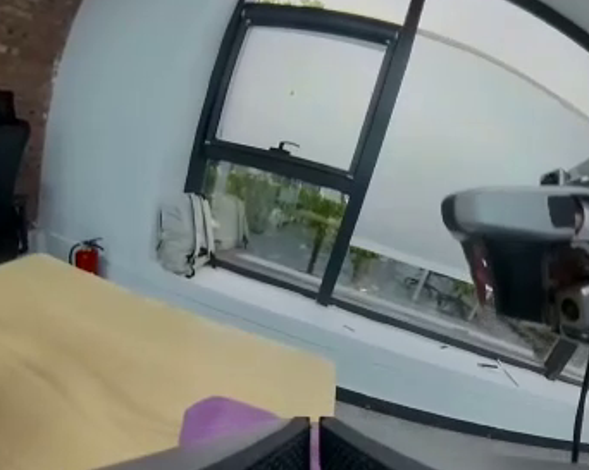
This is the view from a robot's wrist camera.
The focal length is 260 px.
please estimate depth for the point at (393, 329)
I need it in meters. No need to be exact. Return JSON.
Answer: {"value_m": 1.3}
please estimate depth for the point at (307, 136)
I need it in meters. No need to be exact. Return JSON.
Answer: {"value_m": 1.4}
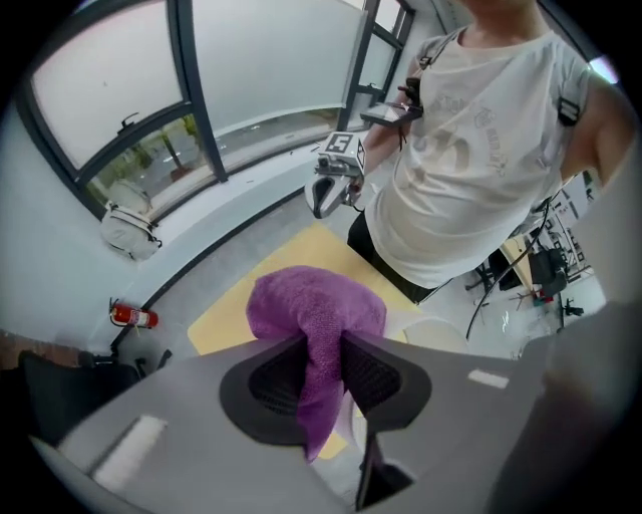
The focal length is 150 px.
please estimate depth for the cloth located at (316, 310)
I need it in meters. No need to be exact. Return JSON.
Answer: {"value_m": 0.1}
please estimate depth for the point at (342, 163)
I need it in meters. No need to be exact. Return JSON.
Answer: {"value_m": 0.3}
